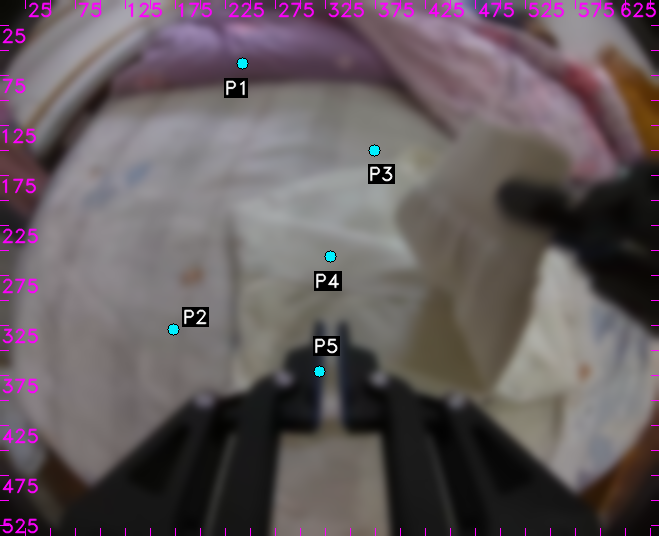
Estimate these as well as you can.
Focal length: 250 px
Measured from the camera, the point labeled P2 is 24.2 cm away.
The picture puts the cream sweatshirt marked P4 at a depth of 27.4 cm.
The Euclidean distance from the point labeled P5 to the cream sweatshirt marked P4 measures 19.5 cm.
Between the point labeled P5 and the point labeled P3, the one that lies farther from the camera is the point labeled P3.
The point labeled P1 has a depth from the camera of 35.6 cm.
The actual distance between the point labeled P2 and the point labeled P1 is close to 48.7 cm.
